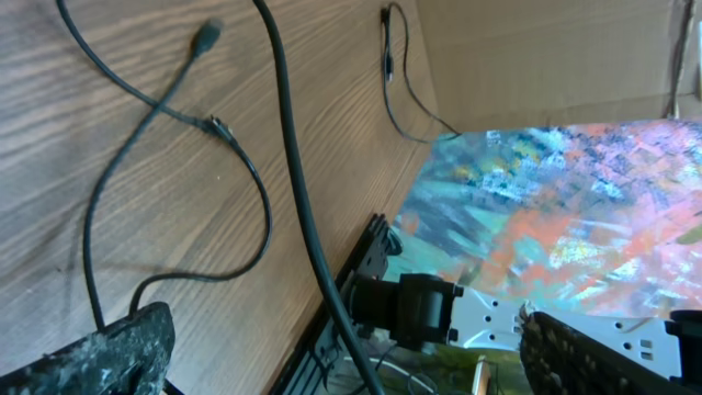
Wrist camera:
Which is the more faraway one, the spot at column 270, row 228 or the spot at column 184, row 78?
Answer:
the spot at column 270, row 228
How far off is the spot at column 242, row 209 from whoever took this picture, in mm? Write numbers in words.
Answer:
three hundred sixty-one millimetres
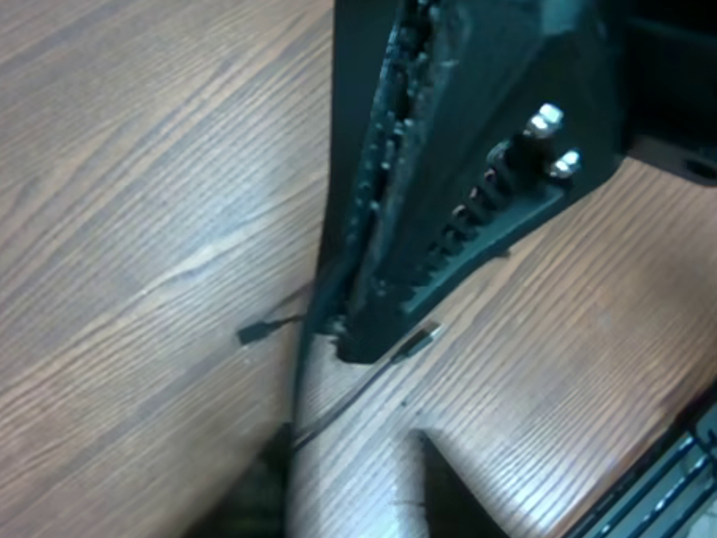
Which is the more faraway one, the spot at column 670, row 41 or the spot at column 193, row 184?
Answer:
the spot at column 193, row 184
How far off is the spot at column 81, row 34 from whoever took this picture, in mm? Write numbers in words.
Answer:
four hundred fourteen millimetres
